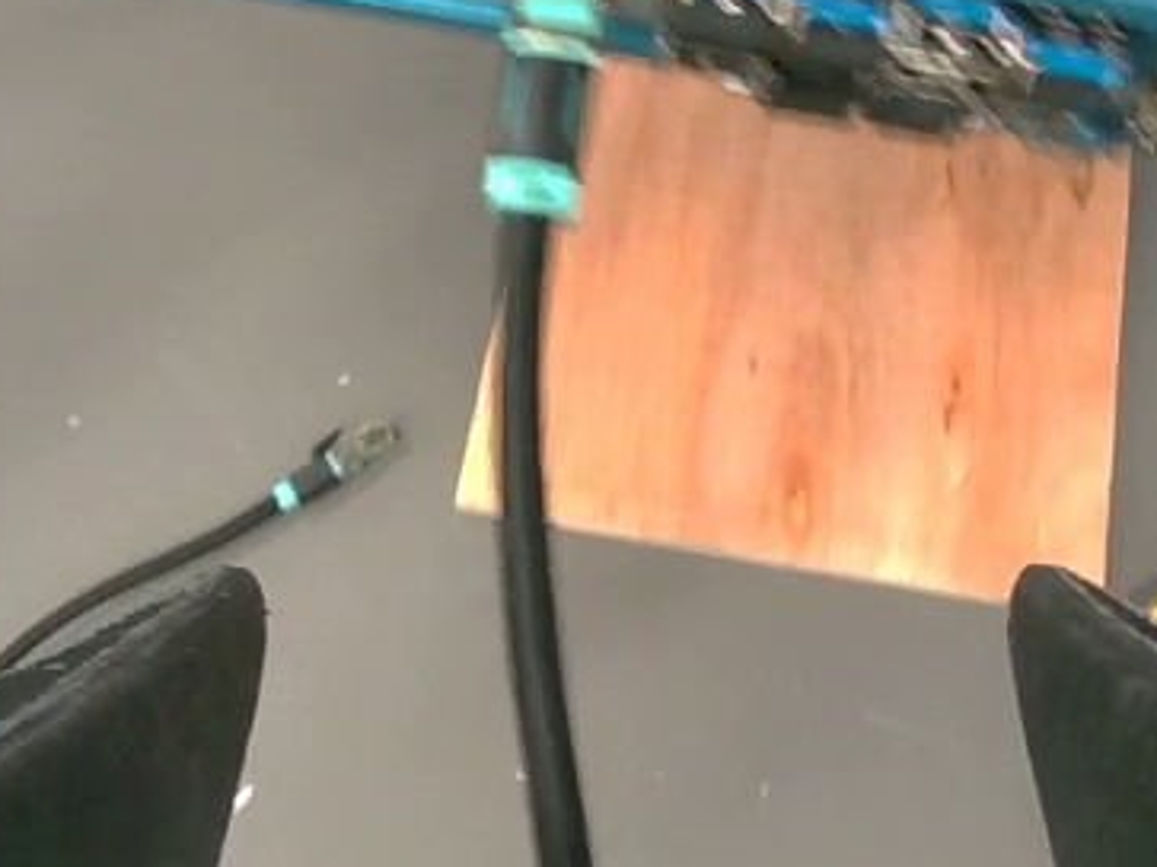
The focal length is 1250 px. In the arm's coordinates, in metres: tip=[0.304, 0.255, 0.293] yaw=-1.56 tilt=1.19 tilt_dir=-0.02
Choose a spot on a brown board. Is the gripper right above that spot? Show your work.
Brown board: pixel (836, 342)
Going straight down, the gripper lands at: (578, 745)
Error right in the picture ~ 0.087 m
Error up in the picture ~ 0.138 m
Picture right, in the arm's axes = (cos(yaw), sin(yaw)) = (cos(-1.56), sin(-1.56)) = (0.011, -1.000)
Picture up, in the arm's axes = (-sin(yaw), cos(yaw)) = (1.000, 0.011)
Move = error right * picture right + error up * picture up = 0.087 * (0.011, -1.000) + 0.138 * (1.000, 0.011) = (0.139, -0.085) m
Goal = tip + move = (0.304, 0.255) + (0.139, -0.085) = (0.443, 0.170) m
Distance to move = sqrt(0.139**2 + (-0.085)**2) = 0.163 m
Lined up (within 0.02 m)? 0.163 >= 0.02, so no
